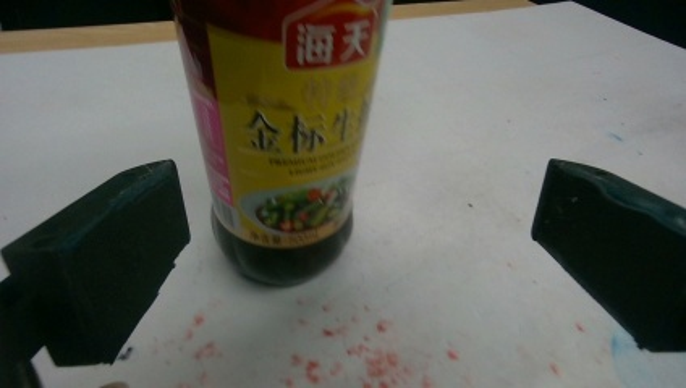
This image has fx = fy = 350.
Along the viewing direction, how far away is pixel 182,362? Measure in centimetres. approx. 16.2 centimeters
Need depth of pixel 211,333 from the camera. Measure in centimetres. approx. 17.6 centimeters
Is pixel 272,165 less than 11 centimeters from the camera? no
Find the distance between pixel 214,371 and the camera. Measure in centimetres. approx. 16.3 centimeters
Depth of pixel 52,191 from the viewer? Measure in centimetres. approx. 21.9 centimeters
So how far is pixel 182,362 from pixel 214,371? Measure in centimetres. approx. 1.5 centimeters
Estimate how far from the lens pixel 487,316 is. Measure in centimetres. approx. 20.5 centimeters
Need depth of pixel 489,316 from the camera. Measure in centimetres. approx. 20.5 centimeters
